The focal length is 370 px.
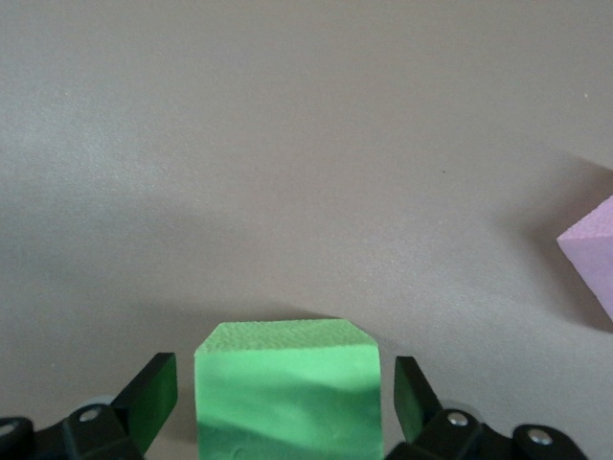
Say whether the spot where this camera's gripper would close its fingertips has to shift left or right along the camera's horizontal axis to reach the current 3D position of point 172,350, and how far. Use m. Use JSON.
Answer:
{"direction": "left", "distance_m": 0.054}

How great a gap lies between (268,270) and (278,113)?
7.8 cm

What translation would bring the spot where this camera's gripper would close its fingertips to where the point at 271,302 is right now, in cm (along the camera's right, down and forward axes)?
(-0.8, -2.9, 1.5)

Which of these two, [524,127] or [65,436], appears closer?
[65,436]

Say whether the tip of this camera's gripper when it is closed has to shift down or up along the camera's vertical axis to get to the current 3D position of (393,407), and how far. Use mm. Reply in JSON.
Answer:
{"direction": "down", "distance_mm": 23}

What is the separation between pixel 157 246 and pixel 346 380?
109 millimetres

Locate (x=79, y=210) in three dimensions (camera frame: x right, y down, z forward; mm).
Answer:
(-108, -11, 173)

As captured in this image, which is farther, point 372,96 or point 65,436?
point 372,96

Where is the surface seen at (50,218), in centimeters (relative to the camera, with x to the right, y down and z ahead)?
(-12.1, -0.7, 17.2)

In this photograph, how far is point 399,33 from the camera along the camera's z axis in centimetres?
19.4

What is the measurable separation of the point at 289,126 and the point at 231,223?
5.7cm

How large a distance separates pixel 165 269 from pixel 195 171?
0.049 m

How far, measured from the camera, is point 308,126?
0.186m

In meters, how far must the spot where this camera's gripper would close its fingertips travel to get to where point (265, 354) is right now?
0.054

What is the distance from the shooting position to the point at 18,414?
16.5 centimetres

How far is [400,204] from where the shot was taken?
0.618ft

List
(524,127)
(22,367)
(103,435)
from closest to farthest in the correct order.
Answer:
(103,435) → (22,367) → (524,127)

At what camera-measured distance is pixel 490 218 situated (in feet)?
0.632

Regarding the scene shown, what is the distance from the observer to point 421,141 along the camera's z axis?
0.192 metres

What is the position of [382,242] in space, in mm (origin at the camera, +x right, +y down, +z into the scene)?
(37, 4, 186)

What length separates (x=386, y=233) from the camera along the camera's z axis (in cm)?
18.7

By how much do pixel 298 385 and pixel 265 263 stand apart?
0.074 meters

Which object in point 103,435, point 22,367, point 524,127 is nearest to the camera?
point 103,435

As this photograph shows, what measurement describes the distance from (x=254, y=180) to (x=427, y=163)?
0.089 meters

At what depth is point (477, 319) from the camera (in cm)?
18.8

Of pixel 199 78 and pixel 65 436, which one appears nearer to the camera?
pixel 65 436

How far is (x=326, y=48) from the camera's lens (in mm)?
190
